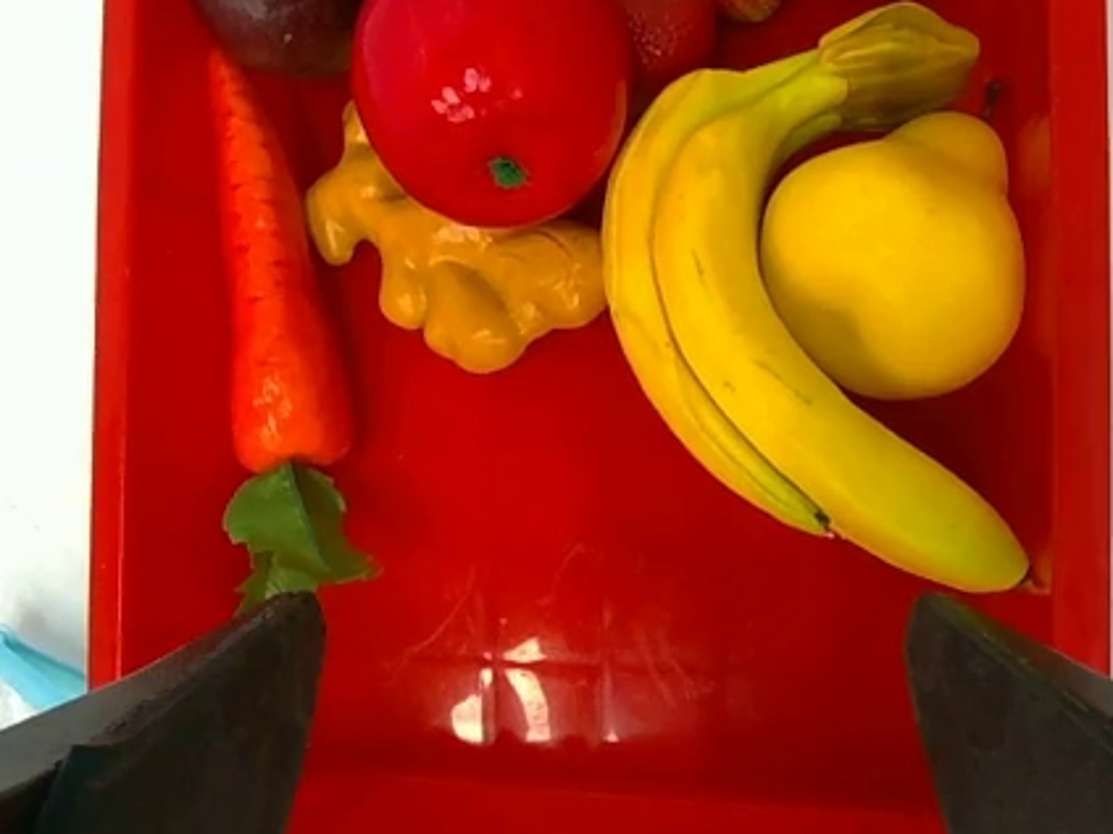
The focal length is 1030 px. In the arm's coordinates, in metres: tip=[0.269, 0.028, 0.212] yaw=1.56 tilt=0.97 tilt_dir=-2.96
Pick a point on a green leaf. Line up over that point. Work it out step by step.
Green leaf: at (285, 514)
Going straight down, the gripper lands at: (783, 582)
Gap right in the picture ≈ -0.163 m
Gap up in the picture ≈ 0.024 m
Picture right, in the arm's axes = (cos(yaw), sin(yaw)) = (cos(1.56), sin(1.56)) = (0.011, 1.000)
Picture up, in the arm's axes = (-sin(yaw), cos(yaw)) = (-1.000, 0.011)
Move = gap right × picture right + gap up × picture up = -0.163 × (0.011, 1.000) + 0.024 × (-1.000, 0.011) = (-0.026, -0.163) m
Target = tip + move = (0.269, 0.028) + (-0.026, -0.163) = (0.243, -0.135) m
Length of the move = √((-0.026)² + (-0.163)²) = 0.165 m
Lined up to begin with (within 0.02 m)? 0.165 ≥ 0.02, so no
